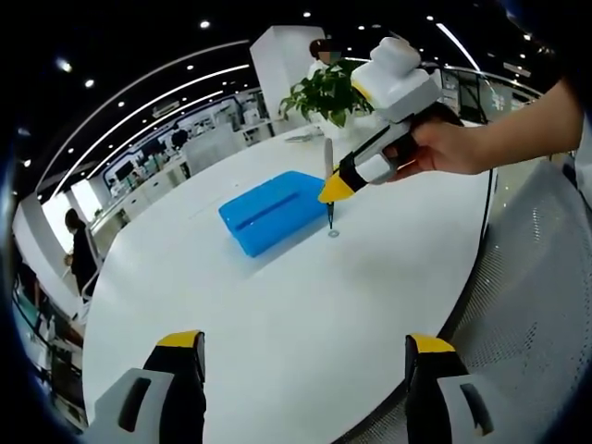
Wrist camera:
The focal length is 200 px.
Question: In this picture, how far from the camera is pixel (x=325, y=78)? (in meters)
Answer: 0.513

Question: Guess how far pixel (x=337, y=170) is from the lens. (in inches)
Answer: 8.2

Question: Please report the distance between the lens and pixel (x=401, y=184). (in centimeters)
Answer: 35.3

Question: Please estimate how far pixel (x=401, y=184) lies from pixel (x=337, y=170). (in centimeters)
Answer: 21.8

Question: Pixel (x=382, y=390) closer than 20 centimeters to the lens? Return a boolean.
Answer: true

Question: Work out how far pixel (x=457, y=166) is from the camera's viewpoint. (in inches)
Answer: 5.9

